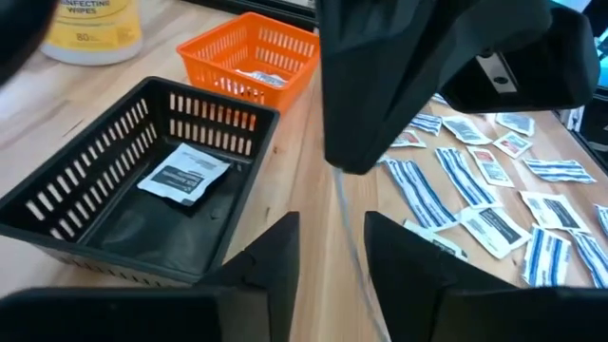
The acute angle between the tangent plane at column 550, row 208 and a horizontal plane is 1 deg.
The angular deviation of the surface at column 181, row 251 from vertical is 88 deg.
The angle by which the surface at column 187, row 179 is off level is 4 deg.
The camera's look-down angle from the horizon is 43 deg.
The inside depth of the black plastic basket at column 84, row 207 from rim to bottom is 0.054 m.
